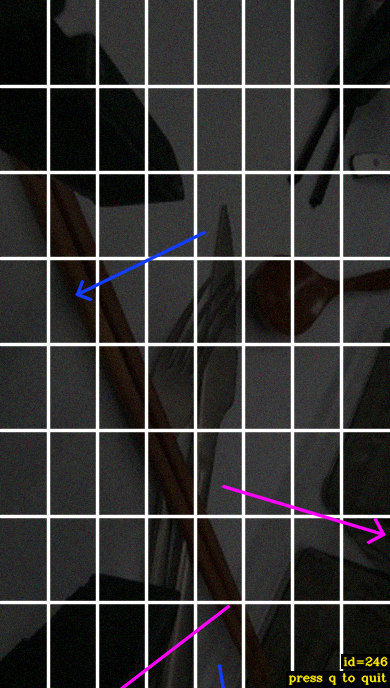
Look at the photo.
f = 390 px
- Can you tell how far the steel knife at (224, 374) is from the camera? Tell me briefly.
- Depth: 17.6cm.
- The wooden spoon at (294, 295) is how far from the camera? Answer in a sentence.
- That's 20.2cm.
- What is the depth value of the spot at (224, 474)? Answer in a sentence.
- I'd estimate 17.1cm.
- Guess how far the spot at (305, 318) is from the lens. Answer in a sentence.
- It's about 20.4cm away.
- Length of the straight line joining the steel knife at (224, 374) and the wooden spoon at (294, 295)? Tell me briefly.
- About 6.0cm.
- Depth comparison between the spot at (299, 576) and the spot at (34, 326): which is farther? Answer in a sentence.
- The spot at (299, 576) sits farther back.
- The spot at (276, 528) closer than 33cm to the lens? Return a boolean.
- True
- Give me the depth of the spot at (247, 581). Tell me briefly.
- Depth: 17.3cm.
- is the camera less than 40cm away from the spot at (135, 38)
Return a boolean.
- True
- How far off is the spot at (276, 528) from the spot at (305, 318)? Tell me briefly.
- Around 10.6cm, point to point.
